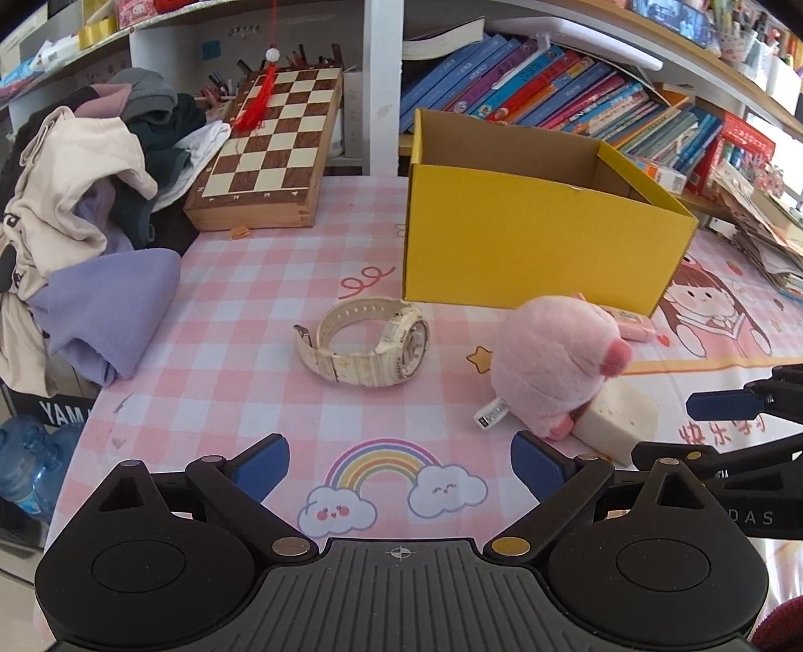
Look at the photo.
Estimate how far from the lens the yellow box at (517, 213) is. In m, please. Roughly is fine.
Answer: 0.24m
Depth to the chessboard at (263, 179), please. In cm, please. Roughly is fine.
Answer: 35cm
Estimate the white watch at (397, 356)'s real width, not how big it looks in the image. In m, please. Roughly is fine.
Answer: 0.09m
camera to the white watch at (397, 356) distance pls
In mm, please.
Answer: 221mm
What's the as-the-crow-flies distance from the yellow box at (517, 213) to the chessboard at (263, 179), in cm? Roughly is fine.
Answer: 27cm
